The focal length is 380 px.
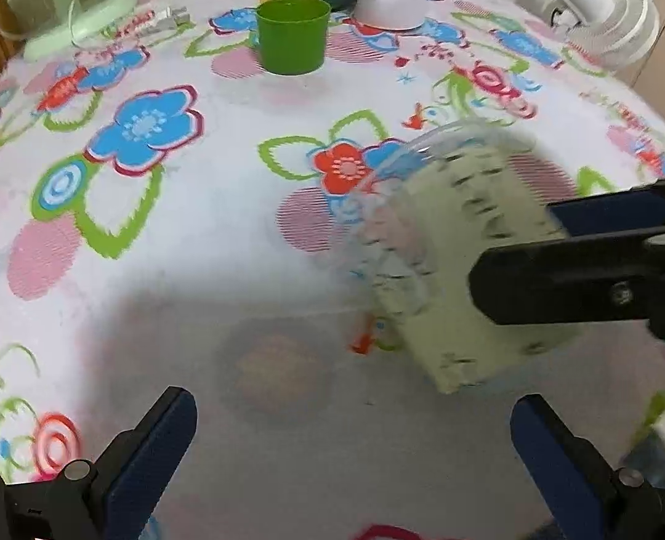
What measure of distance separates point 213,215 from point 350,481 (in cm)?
13.5

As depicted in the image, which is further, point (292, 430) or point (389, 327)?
point (389, 327)

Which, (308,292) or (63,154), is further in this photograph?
(63,154)

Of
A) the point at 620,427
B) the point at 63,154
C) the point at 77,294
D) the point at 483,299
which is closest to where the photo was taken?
the point at 483,299

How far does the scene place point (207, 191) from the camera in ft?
0.616

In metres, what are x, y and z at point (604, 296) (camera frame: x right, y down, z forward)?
(0.060, 0.005, 0.067)

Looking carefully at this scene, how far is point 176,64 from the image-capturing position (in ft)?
0.857

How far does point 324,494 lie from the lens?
0.118 metres

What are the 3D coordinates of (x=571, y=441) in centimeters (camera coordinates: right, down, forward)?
(5.8, 4.2, 7.2)

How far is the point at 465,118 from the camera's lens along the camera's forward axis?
8.96 inches

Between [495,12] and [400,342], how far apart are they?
452mm

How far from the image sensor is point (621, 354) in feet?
0.475

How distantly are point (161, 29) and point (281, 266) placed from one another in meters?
0.323

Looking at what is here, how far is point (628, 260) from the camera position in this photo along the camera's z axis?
0.200 ft

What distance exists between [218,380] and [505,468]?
118mm

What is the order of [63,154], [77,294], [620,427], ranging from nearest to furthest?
[620,427]
[77,294]
[63,154]

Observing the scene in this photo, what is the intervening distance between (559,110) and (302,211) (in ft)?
0.759

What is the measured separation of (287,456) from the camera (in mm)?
125

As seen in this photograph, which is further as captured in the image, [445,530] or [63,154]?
[63,154]

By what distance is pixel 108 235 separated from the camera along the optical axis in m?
0.173

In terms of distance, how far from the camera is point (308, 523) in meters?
0.112

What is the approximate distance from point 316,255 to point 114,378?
0.344 ft

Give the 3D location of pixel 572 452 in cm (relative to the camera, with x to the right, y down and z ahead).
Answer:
(5.6, 4.3, 6.8)
